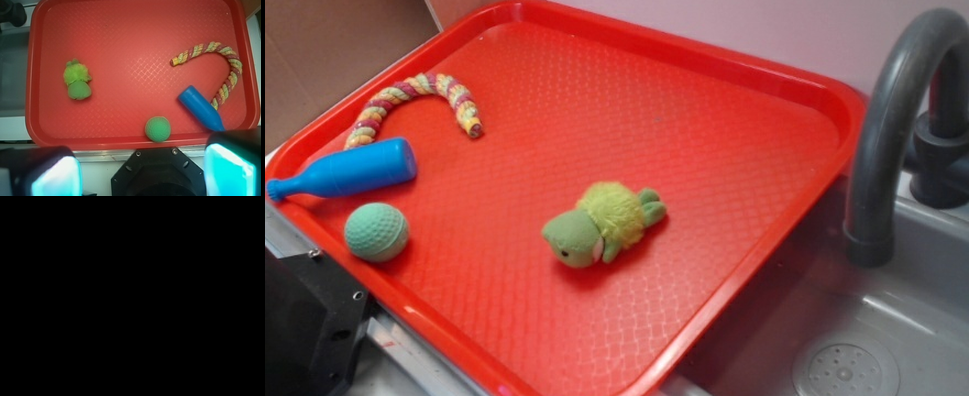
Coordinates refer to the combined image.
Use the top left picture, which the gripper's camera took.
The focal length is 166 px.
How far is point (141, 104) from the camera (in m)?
0.29
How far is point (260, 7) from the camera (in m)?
0.27
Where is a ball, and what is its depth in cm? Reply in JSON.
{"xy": [158, 129], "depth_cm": 25.3}
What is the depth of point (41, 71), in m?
0.30
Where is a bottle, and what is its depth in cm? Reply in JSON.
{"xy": [199, 108], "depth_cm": 26.1}
